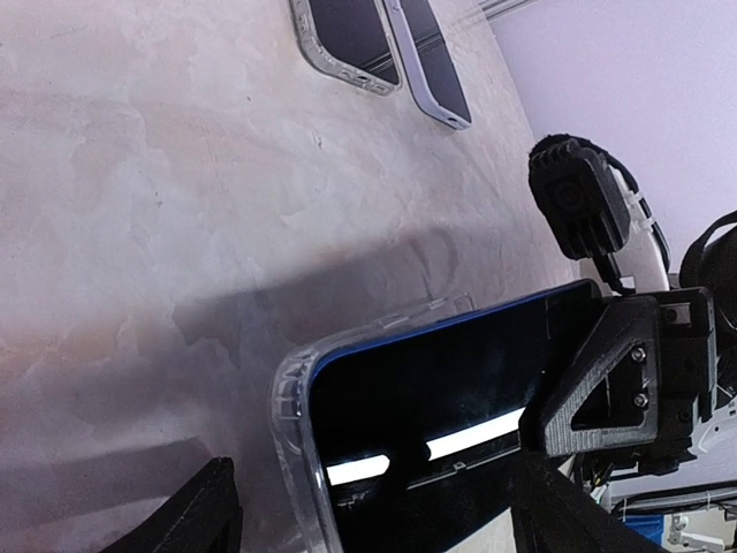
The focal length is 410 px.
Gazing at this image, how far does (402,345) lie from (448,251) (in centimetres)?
14.0

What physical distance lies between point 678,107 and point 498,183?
0.487 metres

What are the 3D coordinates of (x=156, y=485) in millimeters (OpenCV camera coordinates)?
(-52, 51, 81)

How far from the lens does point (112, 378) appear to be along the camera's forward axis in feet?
0.263

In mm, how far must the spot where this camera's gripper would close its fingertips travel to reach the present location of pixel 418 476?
13

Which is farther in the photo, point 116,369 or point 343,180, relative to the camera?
point 343,180

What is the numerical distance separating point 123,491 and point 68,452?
0.016 m

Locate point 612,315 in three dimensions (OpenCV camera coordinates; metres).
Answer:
(0.103, 0.016, 0.152)

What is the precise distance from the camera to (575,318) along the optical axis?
14.6 cm

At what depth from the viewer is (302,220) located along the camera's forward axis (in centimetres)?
14.4

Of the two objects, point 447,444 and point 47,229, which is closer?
point 47,229

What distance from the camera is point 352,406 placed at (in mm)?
92

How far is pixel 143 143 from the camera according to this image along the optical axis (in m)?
0.098

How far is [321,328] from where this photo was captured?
5.50 inches

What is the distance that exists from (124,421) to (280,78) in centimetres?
13.5

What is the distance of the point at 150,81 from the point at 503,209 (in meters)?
0.307

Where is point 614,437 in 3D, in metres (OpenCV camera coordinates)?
(0.101, 0.066, 0.138)

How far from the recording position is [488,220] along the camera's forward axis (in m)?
0.304

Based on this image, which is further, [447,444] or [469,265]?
[469,265]

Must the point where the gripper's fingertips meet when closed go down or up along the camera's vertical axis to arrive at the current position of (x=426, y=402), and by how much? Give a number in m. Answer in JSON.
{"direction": "up", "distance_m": 0.018}

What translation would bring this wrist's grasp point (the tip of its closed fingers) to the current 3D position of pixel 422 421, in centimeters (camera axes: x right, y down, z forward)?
(1.2, -1.3, 0.8)

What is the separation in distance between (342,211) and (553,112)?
2.159ft

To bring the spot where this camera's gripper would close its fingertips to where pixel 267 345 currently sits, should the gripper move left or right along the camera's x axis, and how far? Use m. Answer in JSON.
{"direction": "left", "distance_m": 0.032}

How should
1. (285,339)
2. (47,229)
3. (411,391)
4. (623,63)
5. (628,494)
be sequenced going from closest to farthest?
(47,229) < (411,391) < (285,339) < (623,63) < (628,494)

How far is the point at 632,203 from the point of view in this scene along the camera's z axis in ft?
0.535

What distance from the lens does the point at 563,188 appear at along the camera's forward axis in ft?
0.543

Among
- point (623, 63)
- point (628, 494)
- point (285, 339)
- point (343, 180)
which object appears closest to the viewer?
point (285, 339)
